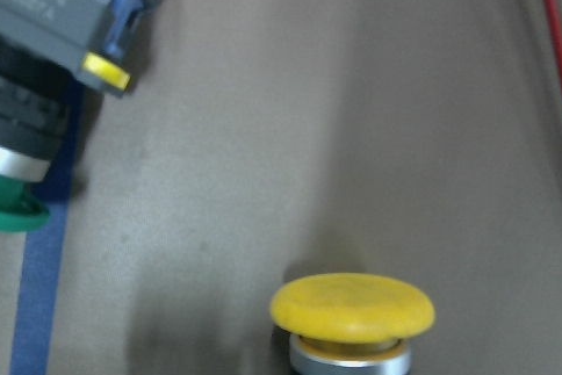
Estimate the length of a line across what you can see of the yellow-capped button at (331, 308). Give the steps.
Actual size ≈ 3.7 cm
Endpoints: (271, 308), (433, 308)
Apparent size = 433 - 271 = 162 px
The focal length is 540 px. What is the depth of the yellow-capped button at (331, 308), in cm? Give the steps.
Distance from the camera = focal length × actual size / apparent size = 540 × 3.7 / 162 = 12.3 cm
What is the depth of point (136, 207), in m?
0.143
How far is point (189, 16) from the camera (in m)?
0.134
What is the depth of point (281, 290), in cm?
13.1
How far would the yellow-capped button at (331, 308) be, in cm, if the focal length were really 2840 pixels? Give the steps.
Distance from the camera = focal length × actual size / apparent size = 2840 × 3.7 / 162 = 64.9 cm
